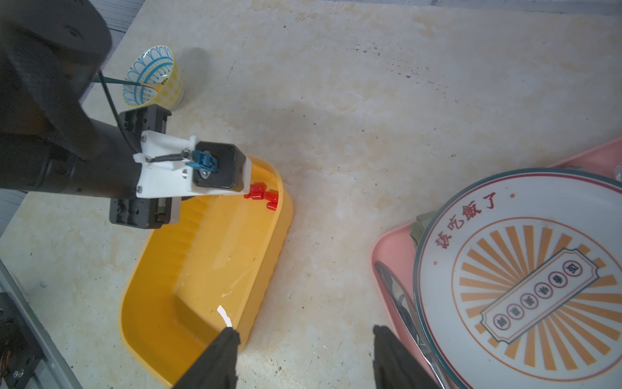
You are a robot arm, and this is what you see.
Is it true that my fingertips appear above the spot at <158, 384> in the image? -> Yes.
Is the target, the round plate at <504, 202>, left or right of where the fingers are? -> Pretty sure it's right.
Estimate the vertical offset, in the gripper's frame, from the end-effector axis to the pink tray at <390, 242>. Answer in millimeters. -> Shift 57 millimeters down.
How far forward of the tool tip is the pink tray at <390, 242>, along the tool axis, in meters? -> About 0.143 meters, forward only.
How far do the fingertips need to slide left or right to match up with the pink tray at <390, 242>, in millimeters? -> 94 millimeters to the right, roughly.
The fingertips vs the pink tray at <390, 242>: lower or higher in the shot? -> In the shot, the fingertips appear lower than the pink tray at <390, 242>.
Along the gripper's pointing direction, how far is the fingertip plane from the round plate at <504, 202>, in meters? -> Approx. 0.124 meters.
